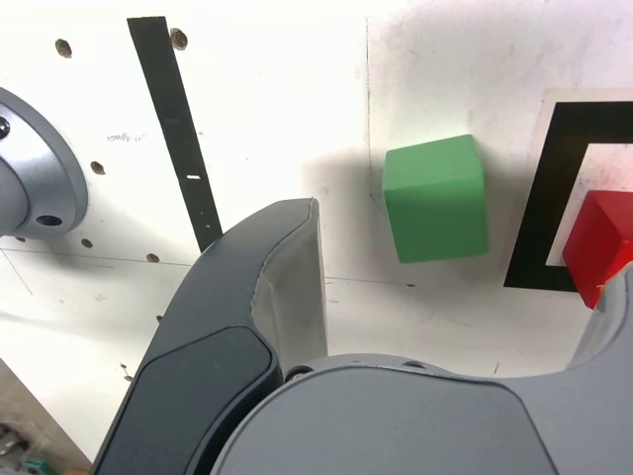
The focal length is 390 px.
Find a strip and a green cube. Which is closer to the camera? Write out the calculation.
Strip: at (179, 139), depth ≈ 21.0 cm
Green cube: at (435, 198), depth ≈ 15.6 cm
Depths: 15.6 < 21.0
Closer: green cube
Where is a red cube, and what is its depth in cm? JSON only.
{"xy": [602, 242], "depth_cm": 16.5}
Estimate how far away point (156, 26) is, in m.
0.18
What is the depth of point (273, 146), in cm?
20.1
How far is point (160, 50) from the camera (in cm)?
18.4
